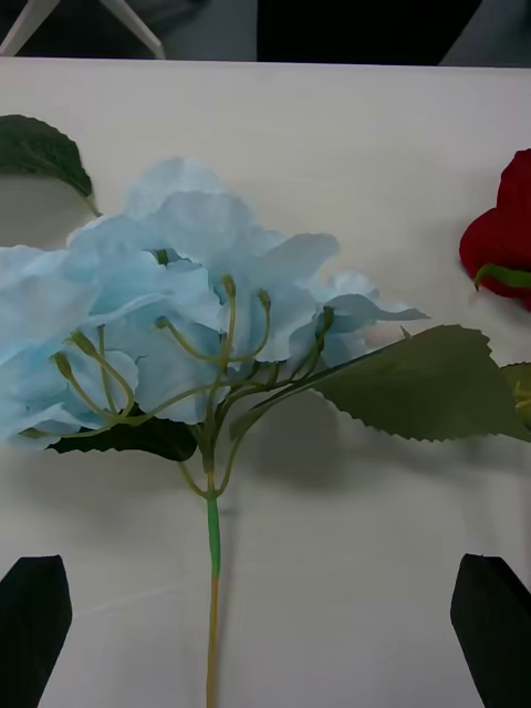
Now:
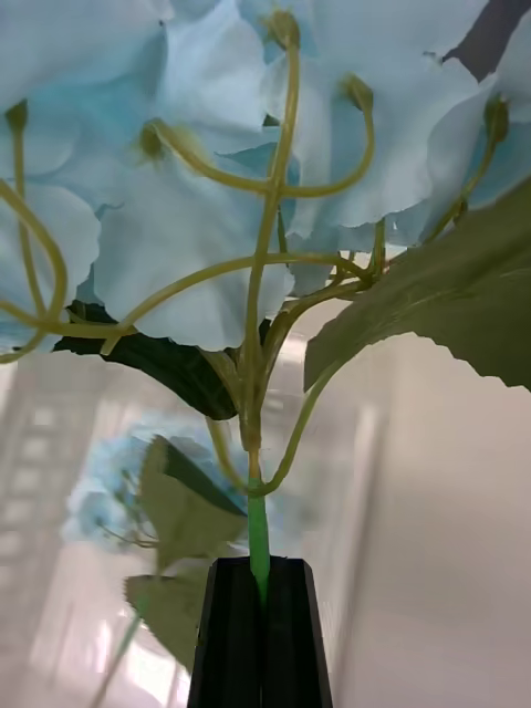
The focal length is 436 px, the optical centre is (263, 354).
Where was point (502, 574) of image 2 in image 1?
[96, 668]
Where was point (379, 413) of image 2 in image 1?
out of view
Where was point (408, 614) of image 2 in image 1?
out of view
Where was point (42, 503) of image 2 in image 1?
out of view
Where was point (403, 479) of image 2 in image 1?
out of view
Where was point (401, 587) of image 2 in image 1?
out of view
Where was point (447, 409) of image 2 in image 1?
out of view
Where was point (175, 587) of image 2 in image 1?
out of view
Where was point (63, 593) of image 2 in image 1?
out of view
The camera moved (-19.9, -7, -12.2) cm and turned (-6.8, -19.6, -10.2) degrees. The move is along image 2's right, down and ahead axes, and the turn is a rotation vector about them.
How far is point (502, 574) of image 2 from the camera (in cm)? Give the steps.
Same point in image 1: (96, 668)
Lens distortion: too large to triangulate
Depth ≈ 31.9 cm
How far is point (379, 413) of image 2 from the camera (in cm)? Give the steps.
Same point in image 1: out of view, so can't triangulate
Depth ≈ 36.2 cm
